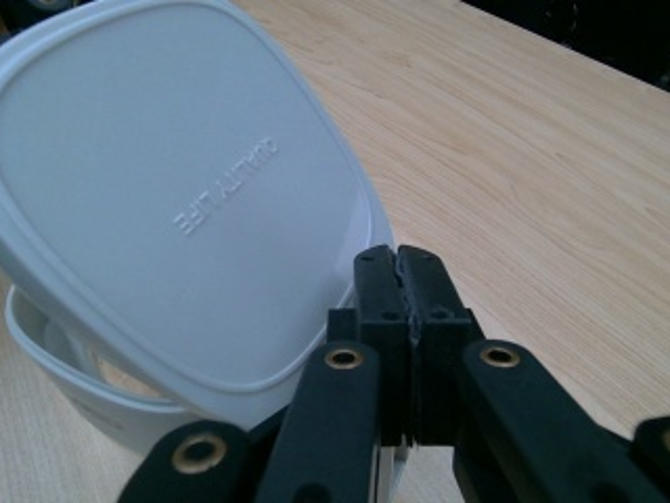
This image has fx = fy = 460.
(1) Does the gap between the lens and pixel (591, 40) exceed 2400 mm? Write 1 for yes and 0 for no.
Solution: 0
(2) does the camera sit more than 200 mm from pixel (218, 97)
Write 1 for yes and 0 for no.
Solution: 0
(3) Which sits closer to the camera, pixel (164, 290) or pixel (340, 24), in this frame?
Solution: pixel (164, 290)
(4) How much farther into the scene does pixel (369, 128) lie than the lid at pixel (172, 189) (mm)? Roughly is fine. Digits only.
Solution: 272
(5) camera to pixel (423, 202) distance pls
Give it in mm. Roughly is fine. Digits only.
Solution: 307
(6) What's the z-distance of pixel (116, 187) from the camera (mm)? Roughly is fine. Digits only.
Solution: 87
